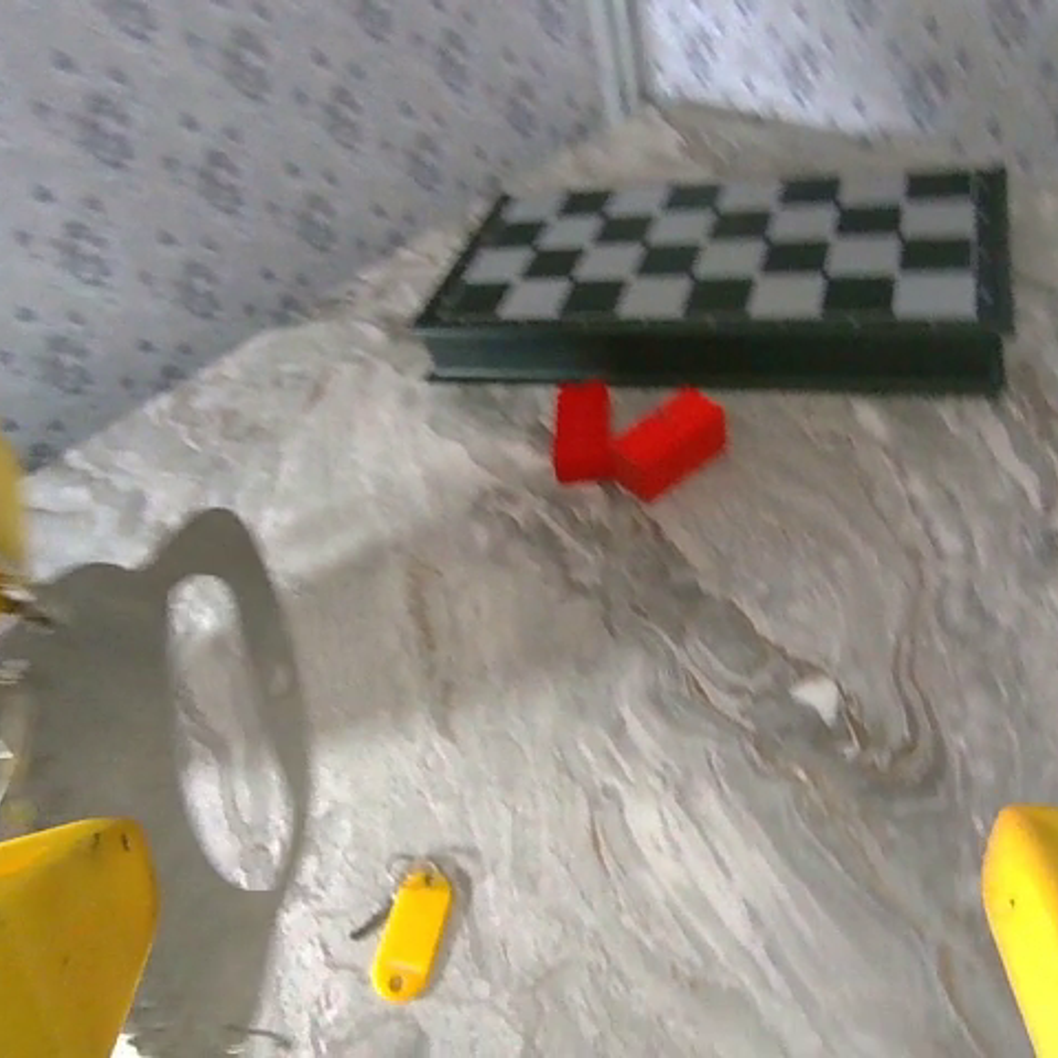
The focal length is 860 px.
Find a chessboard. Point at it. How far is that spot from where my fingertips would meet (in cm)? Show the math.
Where the fingertips would meet: at (570, 856), depth ~ 9.3 cm
Chessboard: at (854, 281), depth ~ 49.2 cm
Ahead = object depth - fingertip depth = 49.2 - 9.3 = 39.9 cm
Right of the fingertips ~ 16.7 cm
Down from the fingertips ~ -17.8 cm
Distance = sqrt(ahead**2 + right**2 + down**2) = sqrt(39.9**2 + 16.7**2 + (-17.8)**2) = 46.8 cm
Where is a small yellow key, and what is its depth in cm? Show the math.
Position in the image: (413, 931)
Edges: (384, 924), (439, 941)
Span in the image = sqrt((439 - 384)**2 + (941 - 924)**2) = 58 px
True span ~ 2.3 cm
Distance from the camera = focal length * true span / span in the image = 860 * 2.3 / 58 = 34.1 cm
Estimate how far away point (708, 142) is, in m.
0.75
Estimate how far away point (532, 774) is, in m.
0.37
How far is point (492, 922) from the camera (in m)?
0.33
